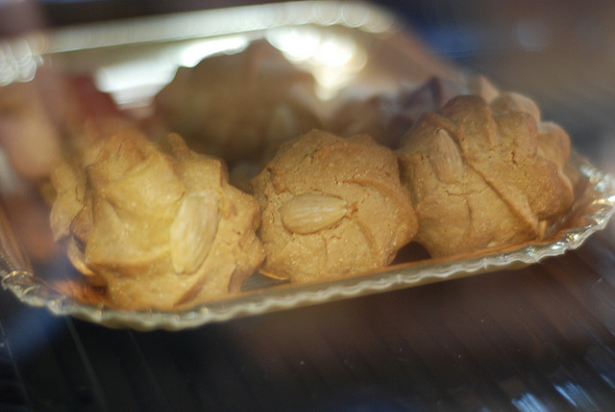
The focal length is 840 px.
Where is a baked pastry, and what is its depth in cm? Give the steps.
Position in the image: (155, 222)
Endpoints: (53, 180), (258, 265)
Size in pixels = √((258 - 53)² + (265 - 180)²) = 222 px
True size ≈ 6.1 cm
Distance from the camera = focal length × true size / size in pixels = 840 × 6.1 / 222 = 23.1 cm
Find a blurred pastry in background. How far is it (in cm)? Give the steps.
Position in the image: (238, 104)
Endpoints: (156, 112), (317, 98)
Size in pixels = √((317 - 156)² + (112 - 98)²) = 162 px
True size ≈ 5.4 cm
Distance from the camera = focal length × true size / size in pixels = 840 × 5.4 / 162 = 28.0 cm
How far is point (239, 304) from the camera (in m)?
0.225
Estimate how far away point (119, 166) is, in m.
0.236
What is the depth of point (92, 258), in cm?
22.8
